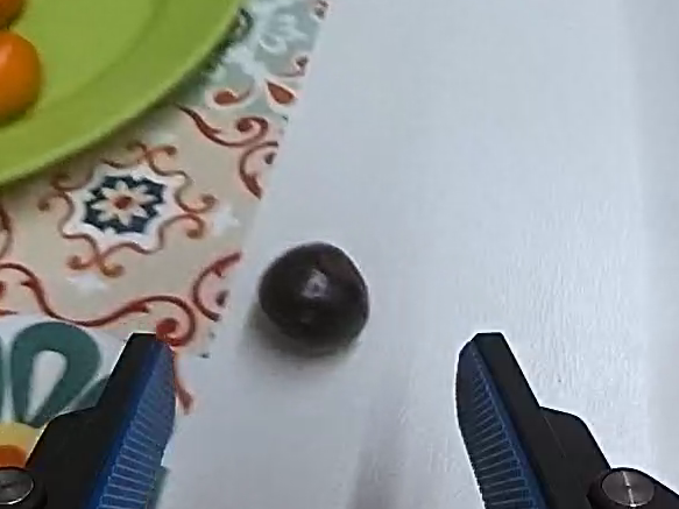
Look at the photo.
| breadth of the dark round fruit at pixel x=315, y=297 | 2.5 cm |
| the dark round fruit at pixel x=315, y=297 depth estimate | 17.3 cm |
